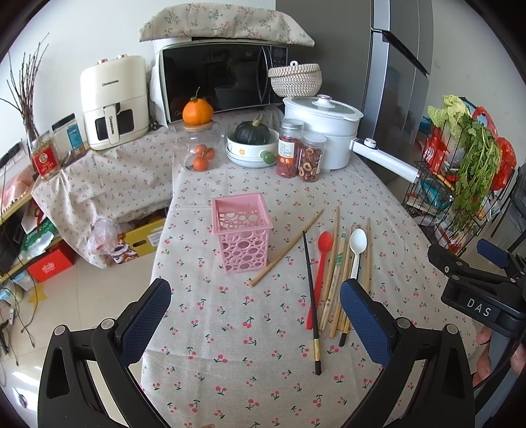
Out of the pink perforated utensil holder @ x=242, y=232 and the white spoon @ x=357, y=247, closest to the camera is the pink perforated utensil holder.
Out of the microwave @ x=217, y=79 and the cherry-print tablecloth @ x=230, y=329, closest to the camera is the cherry-print tablecloth.
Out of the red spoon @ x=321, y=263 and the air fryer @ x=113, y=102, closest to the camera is the red spoon.
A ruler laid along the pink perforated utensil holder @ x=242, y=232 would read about 12.1cm.
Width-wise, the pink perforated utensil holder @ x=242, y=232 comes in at 7.3cm.
